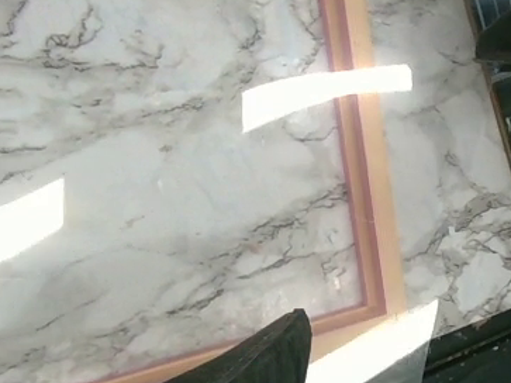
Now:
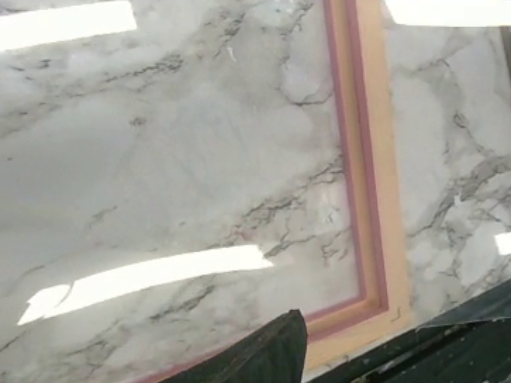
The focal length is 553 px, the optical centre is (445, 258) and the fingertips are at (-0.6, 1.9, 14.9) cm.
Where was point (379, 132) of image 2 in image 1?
[375, 166]
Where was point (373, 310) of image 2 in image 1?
[374, 317]
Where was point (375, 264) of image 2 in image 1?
[374, 280]
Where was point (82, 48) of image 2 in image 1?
[125, 91]
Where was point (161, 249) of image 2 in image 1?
[178, 254]
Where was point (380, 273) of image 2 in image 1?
[379, 290]
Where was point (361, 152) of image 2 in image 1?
[360, 182]
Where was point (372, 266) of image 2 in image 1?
[372, 282]
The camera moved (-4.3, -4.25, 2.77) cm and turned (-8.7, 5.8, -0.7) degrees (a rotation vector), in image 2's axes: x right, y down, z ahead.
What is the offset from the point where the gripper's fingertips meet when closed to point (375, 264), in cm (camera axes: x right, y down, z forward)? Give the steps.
In image 1: (374, 280)
Lens distortion: small
Corrected for the turn = (374, 280) rotated by (8.7, -5.8, 0.7) degrees = (316, 194)
Shift in y = 194 - 264 = -70 px
Pixels from centre = 194 - 258 = -64 px
Depth = (focal length * move down - pixels from centre * move ahead) / shift = (553 * (-4.25) - (-64) * 2.77) / (-70) = (-2350.25 - (-177.28)) / (-70) = -2172.97 / (-70) = 31.0 cm
Right of the camera = (x - centre x) * depth / focal length = (375 - 445) * 31.0 / 553 = -3.9 cm
Down from the camera = (y - centre y) * depth / focal length = (264 - 258) * 31.0 / 553 = 0.3 cm
From the fingertips = (right, down, depth) - fingertips = (-3.9, 0.3, 31.0) - (-0.6, 1.9, 14.9) = (-3.3, -1.6, 16.1) cm
Would the fingertips close on that exact spot? no
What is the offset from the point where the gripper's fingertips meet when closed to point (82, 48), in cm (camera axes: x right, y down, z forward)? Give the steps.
In image 1: (125, 91)
Lens distortion: small
Corrected for the turn = (125, 91) rotated by (8.7, -5.8, 0.7) degrees = (24, -27)
Shift in y = -27 - 48 = -75 px
Pixels from centre = -27 - 258 = -285 px
Depth = (focal length * move down - pixels from centre * move ahead) / shift = (553 * (-4.25) - (-285) * 2.77) / (-75) = (-2350.25 - (-789.45)) / (-75) = -1560.8 / (-75) = 20.8 cm
Right of the camera: about -13.9 cm
Down from the camera: about -8.0 cm
From the fingertips = (right, down, depth) - fingertips = (-13.9, -8.0, 20.8) - (-0.6, 1.9, 14.9) = (-13.3, -9.9, 5.9) cm
Would the fingertips close on that exact spot? no
